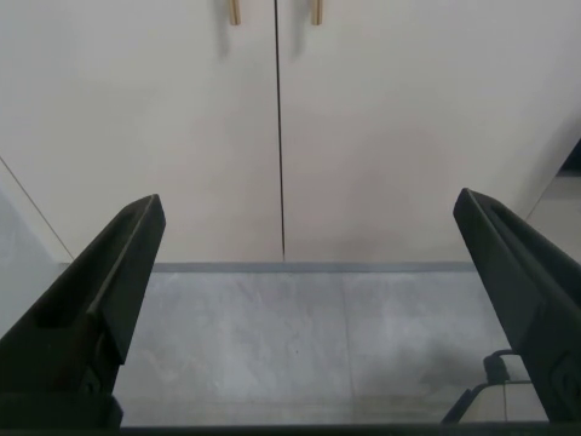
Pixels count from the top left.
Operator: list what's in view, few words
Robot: Pale doors, brass-coloured handles, grey surface, dark gripper fingers, white and dark object at lower right
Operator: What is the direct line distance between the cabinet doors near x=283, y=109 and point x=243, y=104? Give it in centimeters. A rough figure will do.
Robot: 5 cm
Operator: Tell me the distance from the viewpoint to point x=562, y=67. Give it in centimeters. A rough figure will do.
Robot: 45 cm
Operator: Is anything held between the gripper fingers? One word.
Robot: No
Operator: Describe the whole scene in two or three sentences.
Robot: Two dark gripper fingers reach in from the left and right edges, with nothing between them. Ahead is a pair of closed, pale doors with brass-coloured handles at the top, above a smooth grey surface. A partly visible white and dark object sits at the lower right, by the right finger.
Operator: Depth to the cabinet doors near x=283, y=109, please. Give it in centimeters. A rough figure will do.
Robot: 48 cm
